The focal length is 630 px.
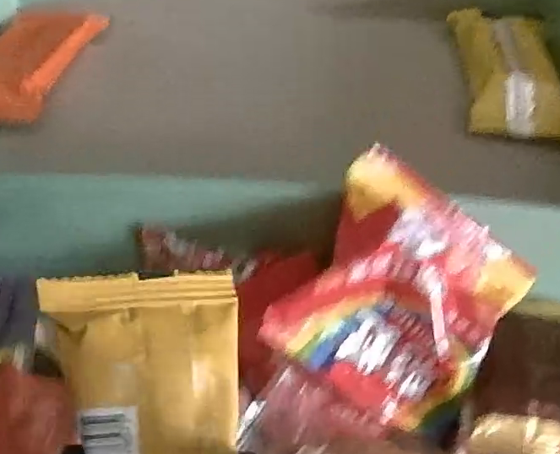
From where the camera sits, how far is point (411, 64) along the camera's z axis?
36.2 cm

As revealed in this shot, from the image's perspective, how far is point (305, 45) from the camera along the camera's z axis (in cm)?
37.6

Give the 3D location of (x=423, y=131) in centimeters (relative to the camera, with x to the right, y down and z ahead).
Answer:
(7.5, -5.0, 31.9)

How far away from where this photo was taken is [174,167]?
0.996ft

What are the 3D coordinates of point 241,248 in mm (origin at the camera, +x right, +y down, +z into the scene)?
(-14, 8, 236)

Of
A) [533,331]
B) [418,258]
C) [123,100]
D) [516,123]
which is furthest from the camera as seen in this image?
[123,100]

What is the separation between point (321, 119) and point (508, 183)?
0.101 meters

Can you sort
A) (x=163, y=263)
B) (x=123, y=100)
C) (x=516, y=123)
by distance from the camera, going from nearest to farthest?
1. (x=163, y=263)
2. (x=516, y=123)
3. (x=123, y=100)

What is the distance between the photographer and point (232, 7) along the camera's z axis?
0.408 m

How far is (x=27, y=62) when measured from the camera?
34.2 cm

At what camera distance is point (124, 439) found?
12.5 cm

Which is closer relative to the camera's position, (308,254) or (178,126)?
(308,254)

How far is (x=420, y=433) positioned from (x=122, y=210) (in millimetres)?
135

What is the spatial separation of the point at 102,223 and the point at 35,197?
0.092 ft

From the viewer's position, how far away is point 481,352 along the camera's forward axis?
0.198 metres

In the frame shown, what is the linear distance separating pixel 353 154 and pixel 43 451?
202mm

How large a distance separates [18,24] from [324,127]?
22.0 cm

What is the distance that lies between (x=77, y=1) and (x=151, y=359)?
1.166 ft

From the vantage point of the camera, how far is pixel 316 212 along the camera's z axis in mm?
221

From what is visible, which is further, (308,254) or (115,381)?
(308,254)

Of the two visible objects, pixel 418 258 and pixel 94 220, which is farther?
pixel 94 220

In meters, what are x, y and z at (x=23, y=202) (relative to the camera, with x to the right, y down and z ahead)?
(-0.099, -0.011, 0.231)

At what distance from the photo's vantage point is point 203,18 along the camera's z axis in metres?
0.402
